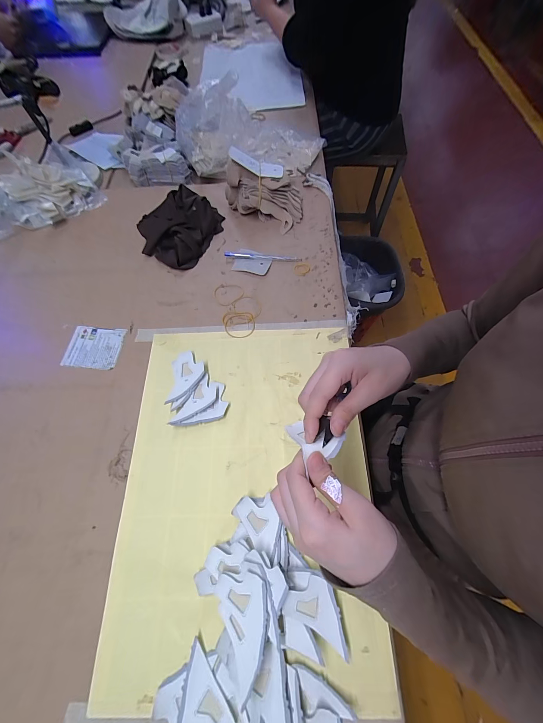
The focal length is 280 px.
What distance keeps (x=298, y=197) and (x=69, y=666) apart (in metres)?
0.74

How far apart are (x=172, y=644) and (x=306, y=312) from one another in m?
0.45

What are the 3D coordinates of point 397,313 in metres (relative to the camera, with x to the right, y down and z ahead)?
(0.612, -0.232, 1.339)

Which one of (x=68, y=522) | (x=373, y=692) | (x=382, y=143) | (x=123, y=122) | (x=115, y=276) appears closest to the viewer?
(x=373, y=692)

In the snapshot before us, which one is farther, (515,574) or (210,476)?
(210,476)

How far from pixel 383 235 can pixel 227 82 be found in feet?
3.81

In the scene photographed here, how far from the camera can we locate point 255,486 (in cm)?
36.3

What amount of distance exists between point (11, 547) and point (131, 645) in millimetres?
188

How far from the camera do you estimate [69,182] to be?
22.08 inches

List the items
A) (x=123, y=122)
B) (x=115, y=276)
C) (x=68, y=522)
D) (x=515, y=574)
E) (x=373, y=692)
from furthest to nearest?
(x=123, y=122), (x=115, y=276), (x=68, y=522), (x=373, y=692), (x=515, y=574)

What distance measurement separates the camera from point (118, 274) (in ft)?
1.66

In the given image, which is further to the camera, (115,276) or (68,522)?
(115,276)

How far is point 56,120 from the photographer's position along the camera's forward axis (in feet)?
2.59

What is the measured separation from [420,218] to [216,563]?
1846 mm

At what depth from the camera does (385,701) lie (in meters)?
0.28

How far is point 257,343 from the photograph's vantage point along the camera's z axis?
443mm

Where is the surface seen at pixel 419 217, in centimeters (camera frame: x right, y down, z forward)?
(83.2, -81.3, 155.5)

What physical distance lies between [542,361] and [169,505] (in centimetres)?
40.7

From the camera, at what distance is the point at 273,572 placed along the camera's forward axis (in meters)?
0.29

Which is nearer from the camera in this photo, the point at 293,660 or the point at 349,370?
the point at 349,370

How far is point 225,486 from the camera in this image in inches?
14.29

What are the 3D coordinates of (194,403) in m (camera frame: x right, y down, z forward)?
(-0.111, 0.060, 0.404)

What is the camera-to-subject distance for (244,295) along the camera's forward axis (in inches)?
18.93
